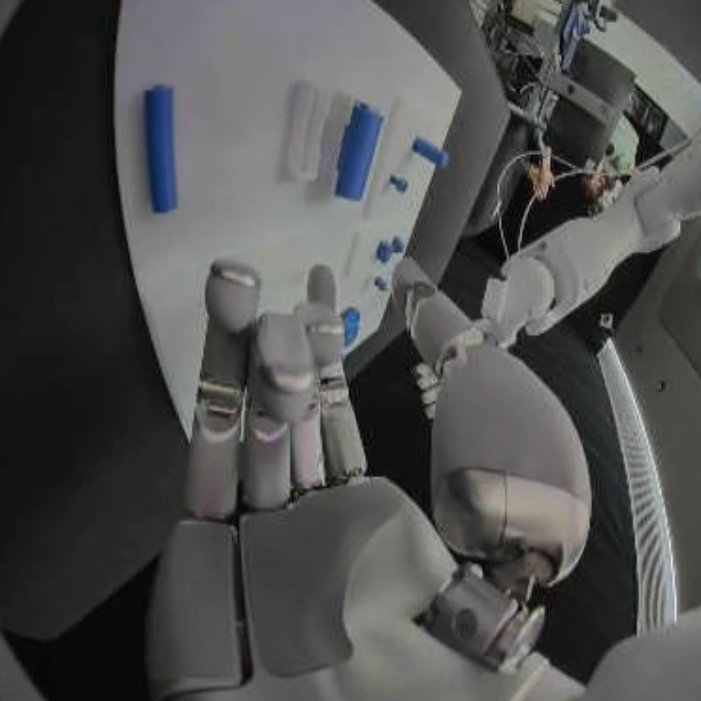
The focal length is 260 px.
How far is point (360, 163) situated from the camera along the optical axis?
0.169 meters

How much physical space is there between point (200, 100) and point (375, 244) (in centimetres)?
25.4

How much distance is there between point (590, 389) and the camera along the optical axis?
1610 mm

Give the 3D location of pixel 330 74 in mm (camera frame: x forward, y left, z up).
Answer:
(136, 17, 154)

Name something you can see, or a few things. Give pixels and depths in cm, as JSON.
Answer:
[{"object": "rod", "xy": [163, 149], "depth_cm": 8.5}]

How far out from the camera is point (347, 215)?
244 mm

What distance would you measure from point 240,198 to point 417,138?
0.213 m

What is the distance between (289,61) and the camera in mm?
112

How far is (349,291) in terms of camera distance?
33.8 centimetres

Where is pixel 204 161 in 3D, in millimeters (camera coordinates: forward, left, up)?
(116, 85, 85)

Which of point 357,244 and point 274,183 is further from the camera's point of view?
point 357,244

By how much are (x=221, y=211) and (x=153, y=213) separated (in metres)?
0.044

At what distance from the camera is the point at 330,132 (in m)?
0.168

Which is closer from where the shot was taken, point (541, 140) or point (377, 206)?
point (377, 206)

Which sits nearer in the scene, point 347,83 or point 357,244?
point 347,83

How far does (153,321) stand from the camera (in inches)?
5.63

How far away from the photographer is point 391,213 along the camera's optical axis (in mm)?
304

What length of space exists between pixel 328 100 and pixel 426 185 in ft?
0.785
